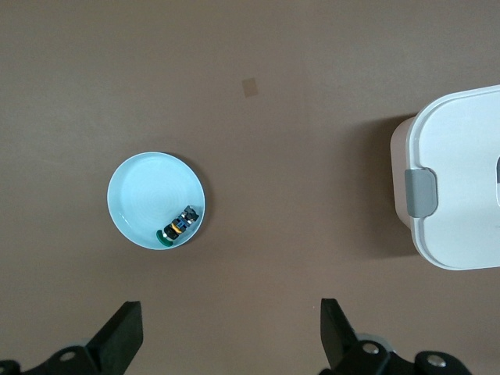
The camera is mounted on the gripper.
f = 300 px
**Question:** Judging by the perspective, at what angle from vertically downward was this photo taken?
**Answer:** Around 10 degrees

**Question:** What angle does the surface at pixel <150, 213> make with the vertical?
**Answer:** Around 89 degrees

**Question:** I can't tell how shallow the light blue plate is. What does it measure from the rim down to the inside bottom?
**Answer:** Around 0.5 inches

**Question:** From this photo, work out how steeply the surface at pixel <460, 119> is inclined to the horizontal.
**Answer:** Around 4 degrees

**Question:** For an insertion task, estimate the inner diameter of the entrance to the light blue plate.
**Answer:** Around 6.9 inches

